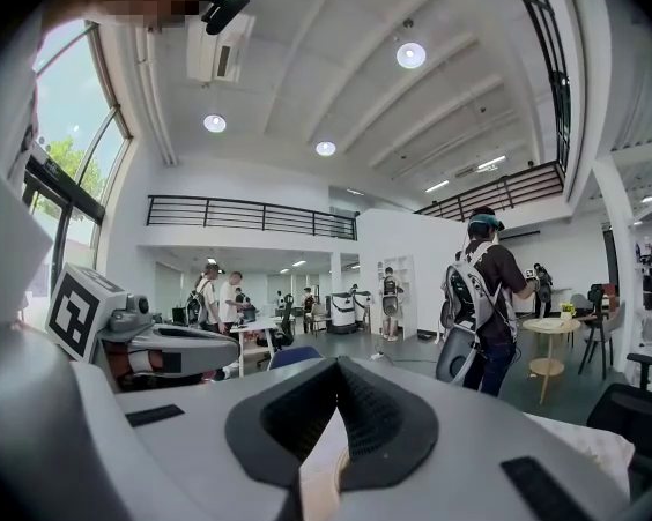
Answer this for the image: the backpack at <482, 292> closer to the camera than pixel <459, 198>? Return a boolean. -> true
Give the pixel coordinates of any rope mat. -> not visible
Pixel <358, 333> is how far from the camera in feet? Number only. -> 14
Report the depth value at pixel <247, 247>. Use feet. Number only. -> 14
